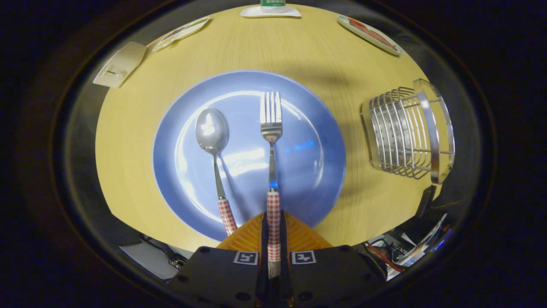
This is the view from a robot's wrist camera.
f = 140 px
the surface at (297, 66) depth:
13.7 centimetres.
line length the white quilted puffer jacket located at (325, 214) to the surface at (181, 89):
White quilted puffer jacket not visible.
